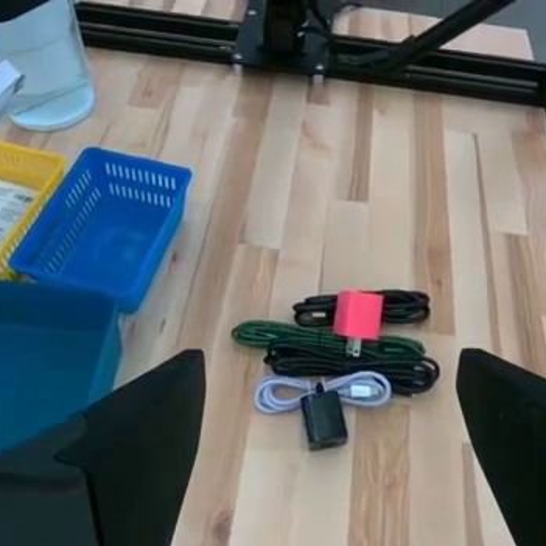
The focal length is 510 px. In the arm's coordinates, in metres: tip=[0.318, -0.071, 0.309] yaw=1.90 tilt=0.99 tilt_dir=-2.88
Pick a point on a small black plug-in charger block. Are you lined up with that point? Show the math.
Small black plug-in charger block: at (321, 403)
Spot straight below the gripper: below the image
Offset right in the image ≈ 0.042 m
Offset up in the image ≈ 0.113 m
Image right, in the arm's axes = (cos(yaw), sin(yaw)) = (cos(1.90), sin(1.90)) = (-0.323, 0.946)
Image up, in the arm's axes = (-sin(yaw), cos(yaw)) = (-0.946, -0.323)
Move = offset right × image right + offset up × image up = 0.042 × (-0.323, 0.946) + 0.113 × (-0.946, -0.323) = (-0.120, 0.003) m
Target = tip + move = (0.318, -0.071) + (-0.120, 0.003) = (0.198, -0.068) m
Distance to move = √((-0.120)² + 0.003²) = 0.120 m
Lined up (within 0.02 m)? 0.120 ≥ 0.02, so no
